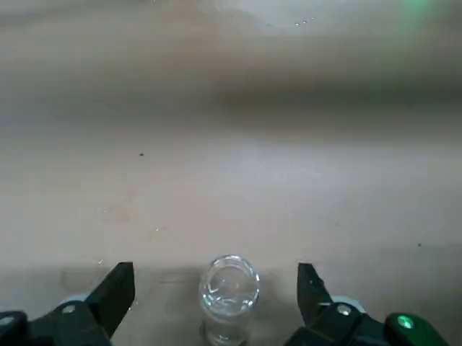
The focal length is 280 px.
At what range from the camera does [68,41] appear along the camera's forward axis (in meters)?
0.37

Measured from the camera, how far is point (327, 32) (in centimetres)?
40.6

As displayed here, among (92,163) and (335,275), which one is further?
(92,163)

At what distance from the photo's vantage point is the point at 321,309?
104mm

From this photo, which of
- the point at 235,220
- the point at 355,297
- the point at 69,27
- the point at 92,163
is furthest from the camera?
the point at 69,27

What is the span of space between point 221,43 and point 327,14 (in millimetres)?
196

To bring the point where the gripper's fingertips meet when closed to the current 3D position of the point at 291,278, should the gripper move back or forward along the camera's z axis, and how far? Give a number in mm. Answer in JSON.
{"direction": "forward", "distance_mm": 27}

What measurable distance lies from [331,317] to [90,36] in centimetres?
43.8

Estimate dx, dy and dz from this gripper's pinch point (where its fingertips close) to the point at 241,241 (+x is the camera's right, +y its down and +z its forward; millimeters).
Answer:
(15, -5, 43)

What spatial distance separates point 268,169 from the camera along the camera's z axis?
24.1 cm

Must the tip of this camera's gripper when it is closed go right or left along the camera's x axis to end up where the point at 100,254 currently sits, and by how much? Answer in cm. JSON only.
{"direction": "left", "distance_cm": 8.2}

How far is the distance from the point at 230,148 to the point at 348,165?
105 millimetres

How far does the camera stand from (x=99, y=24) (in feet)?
1.32

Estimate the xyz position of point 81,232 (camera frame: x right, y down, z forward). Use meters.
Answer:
(-0.109, 0.040, 0.200)

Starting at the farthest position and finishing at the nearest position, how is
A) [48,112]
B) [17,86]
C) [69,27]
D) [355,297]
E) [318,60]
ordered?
[69,27] > [318,60] > [17,86] > [48,112] > [355,297]

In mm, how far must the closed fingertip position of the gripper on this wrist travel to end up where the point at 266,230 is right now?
60

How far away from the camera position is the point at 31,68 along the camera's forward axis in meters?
0.33

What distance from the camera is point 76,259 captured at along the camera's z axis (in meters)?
0.19

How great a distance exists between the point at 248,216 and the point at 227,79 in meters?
0.18

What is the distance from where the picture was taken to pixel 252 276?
123mm

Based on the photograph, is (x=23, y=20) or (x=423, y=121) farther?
(x=23, y=20)

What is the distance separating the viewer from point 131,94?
301 mm

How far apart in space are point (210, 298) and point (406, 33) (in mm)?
472

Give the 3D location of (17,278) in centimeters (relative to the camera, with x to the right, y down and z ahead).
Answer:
(-13.8, 6.6, 17.9)

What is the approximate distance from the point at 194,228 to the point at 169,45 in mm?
274

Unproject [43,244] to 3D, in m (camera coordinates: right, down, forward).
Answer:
(-0.132, 0.047, 0.194)

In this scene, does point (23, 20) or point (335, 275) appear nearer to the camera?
point (335, 275)
